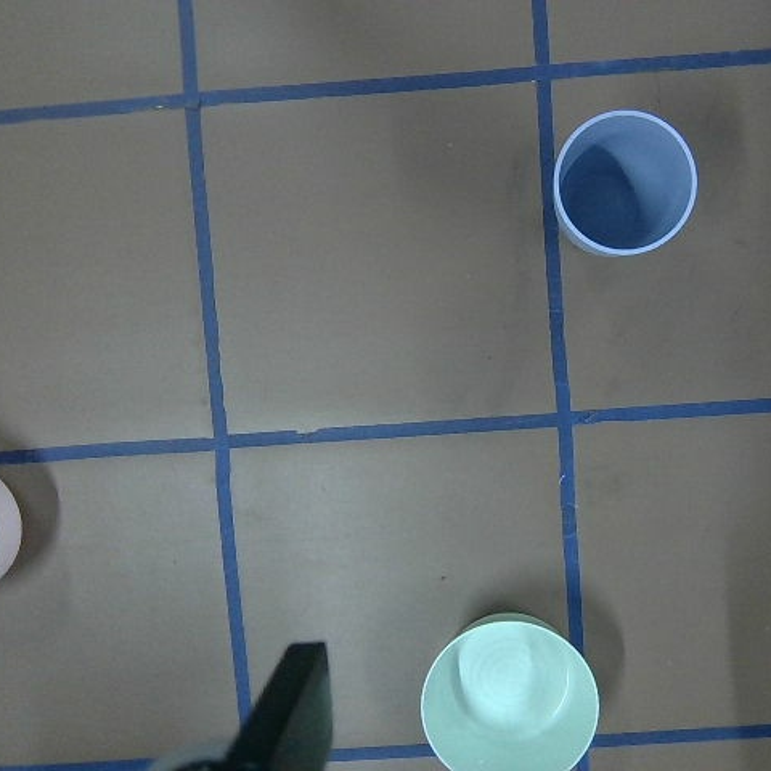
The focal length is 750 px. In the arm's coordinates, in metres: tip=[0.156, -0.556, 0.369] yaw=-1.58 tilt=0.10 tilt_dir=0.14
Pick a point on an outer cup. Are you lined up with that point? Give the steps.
Outer cup: at (624, 169)
Going straight down, the gripper lands at: (523, 459)
Gap right in the picture ~ 0.069 m
Gap up in the picture ~ 0.196 m
Picture right, in the arm's axes = (cos(yaw), sin(yaw)) = (cos(-1.58), sin(-1.58)) = (-0.009, -1.000)
Picture up, in the arm's axes = (-sin(yaw), cos(yaw)) = (1.000, -0.009)
Move = gap right * picture right + gap up * picture up = 0.069 * (-0.009, -1.000) + 0.196 * (1.000, -0.009) = (0.195, -0.071) m
New position = tip + move = (0.156, -0.556) + (0.195, -0.071) = (0.351, -0.627) m
Length of the move = sqrt(0.195**2 + (-0.071)**2) = 0.208 m
Lined up (within 0.02 m)? 0.208 >= 0.02, so no
